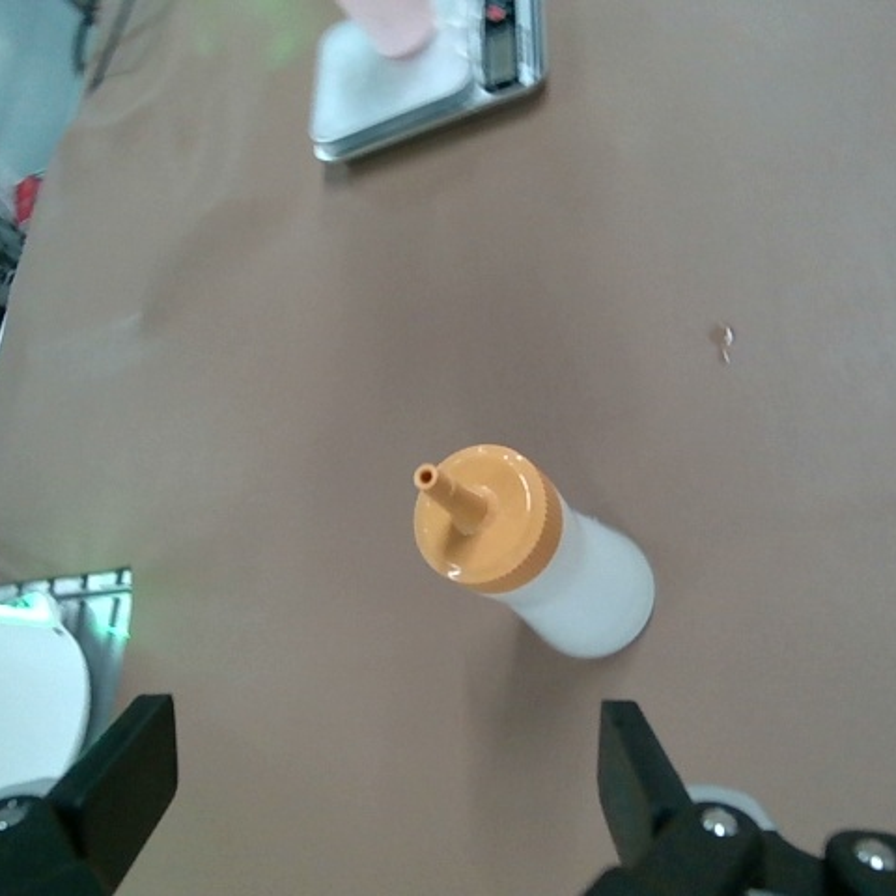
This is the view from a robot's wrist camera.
the orange nozzle at pixel (467,504) from gripper fingertips: 0.096 m
